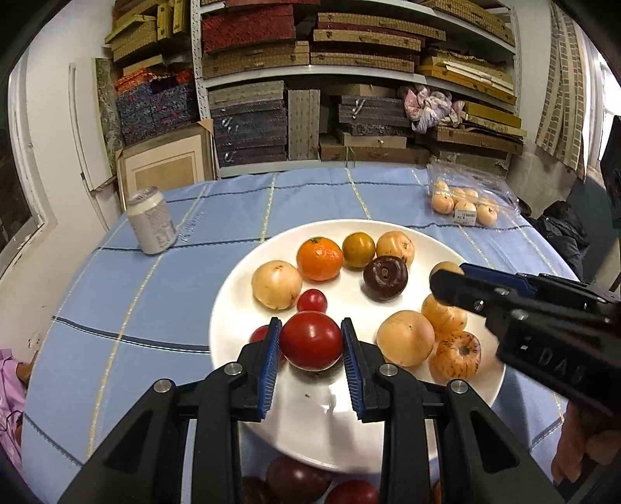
> What's the distance to the surface at x=177, y=333 from the camera position? No need to be exact.
It's 21 centimeters away.
> From where this photo was taken, how far away is the surface at x=150, y=136? No need to be exact.
Looks like 102 centimeters.
> camera to the surface at x=440, y=296 distance pls
No need to be exact.
12 centimeters from the camera.
> Camera-to-surface at x=279, y=226 range? No need to be exact.
Somewhere near 34 centimeters.
> how far is the surface at x=279, y=226 from the surface at x=177, y=333 in real life
No need to be exact.
Best guess: 21 centimeters.
> Am I right that the surface at x=254, y=123 is closer to the camera than the surface at x=446, y=434, or not? Answer yes or no.
no
> Is the surface at x=253, y=379 less than 20 centimeters from the camera? Answer yes or no.
yes
> Estimate, in the real 3D scene, the distance from the surface at x=253, y=379 to the surface at x=254, y=123. No need to be exact.
Around 127 centimeters, point to point.
